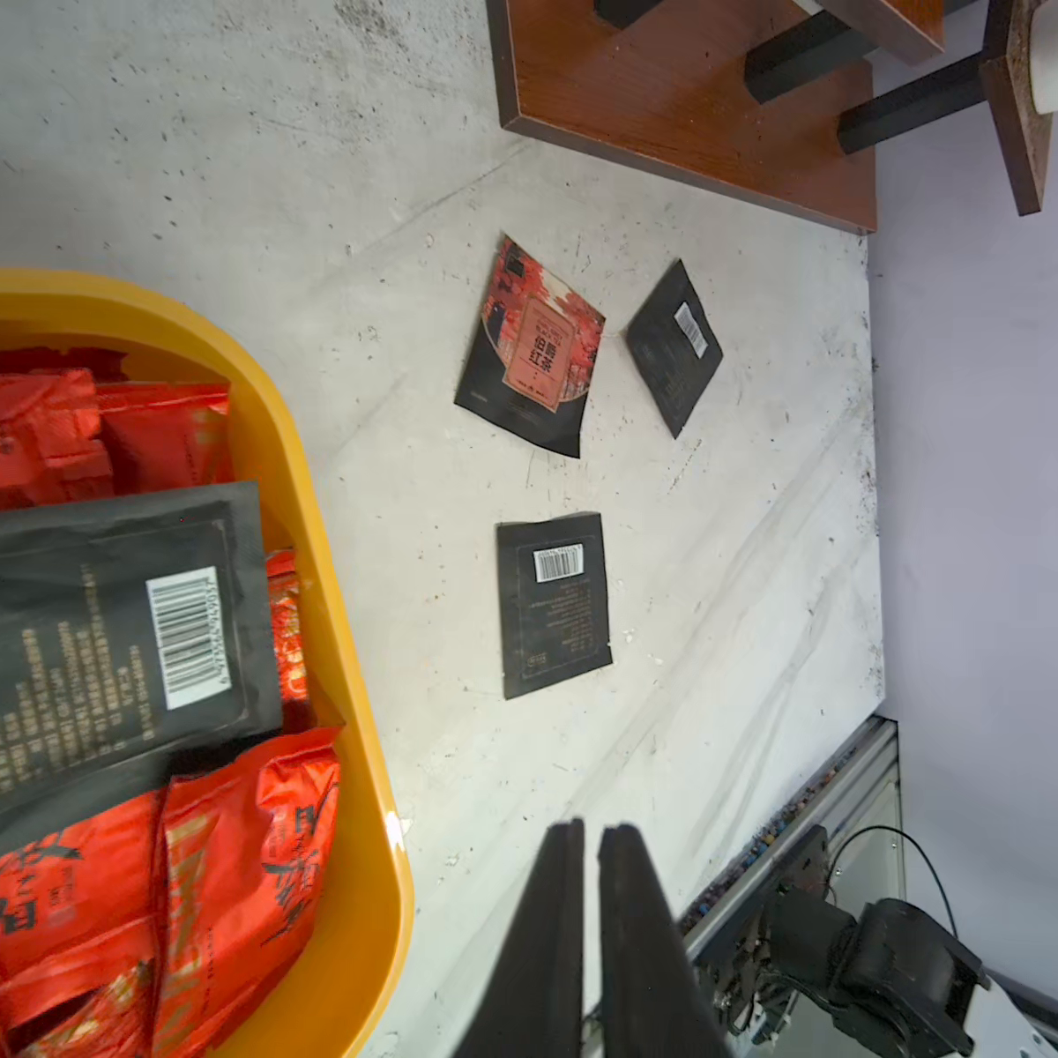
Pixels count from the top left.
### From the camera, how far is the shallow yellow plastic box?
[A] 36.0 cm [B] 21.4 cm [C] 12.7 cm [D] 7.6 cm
B

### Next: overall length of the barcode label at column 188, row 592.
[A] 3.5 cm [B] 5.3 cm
A

